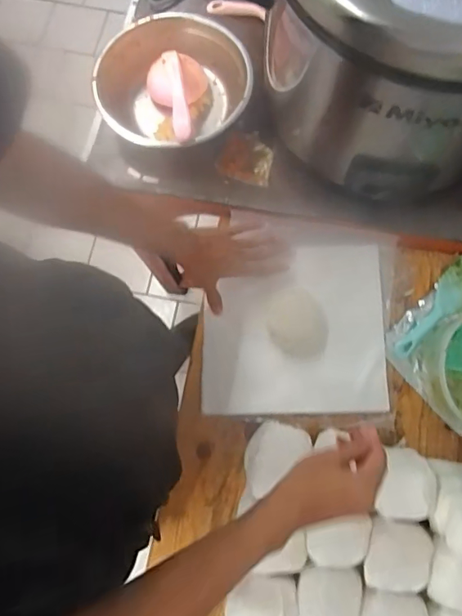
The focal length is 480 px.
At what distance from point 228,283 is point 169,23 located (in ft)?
1.37

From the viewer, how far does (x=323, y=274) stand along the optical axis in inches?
29.02

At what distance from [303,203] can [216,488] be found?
1.407 feet

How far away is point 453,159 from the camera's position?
564 mm

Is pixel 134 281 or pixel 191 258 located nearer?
pixel 134 281

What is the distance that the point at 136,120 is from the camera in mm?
776

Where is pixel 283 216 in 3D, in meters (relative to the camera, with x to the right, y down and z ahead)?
(0.083, -0.148, 0.731)

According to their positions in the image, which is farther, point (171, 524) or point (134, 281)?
point (171, 524)

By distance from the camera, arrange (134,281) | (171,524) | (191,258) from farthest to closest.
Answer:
1. (171,524)
2. (191,258)
3. (134,281)

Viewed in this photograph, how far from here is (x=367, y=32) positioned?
0.40 meters

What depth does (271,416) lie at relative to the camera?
0.72 metres

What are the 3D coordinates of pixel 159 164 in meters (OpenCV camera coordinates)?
(-0.108, -0.227, 0.730)

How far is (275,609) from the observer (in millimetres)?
610

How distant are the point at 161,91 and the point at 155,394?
44.8cm

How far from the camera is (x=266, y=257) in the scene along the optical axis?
0.73m

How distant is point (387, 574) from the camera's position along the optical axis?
2.048 feet

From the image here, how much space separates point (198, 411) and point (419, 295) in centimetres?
37.3

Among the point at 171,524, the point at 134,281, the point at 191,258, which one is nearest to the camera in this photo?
the point at 134,281

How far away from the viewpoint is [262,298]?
73.3 centimetres

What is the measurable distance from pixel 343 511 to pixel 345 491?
1.9 centimetres

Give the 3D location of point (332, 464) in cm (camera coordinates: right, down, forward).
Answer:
(10.8, 15.5, 52.6)

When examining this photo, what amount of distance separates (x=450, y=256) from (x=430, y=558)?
1.333 ft
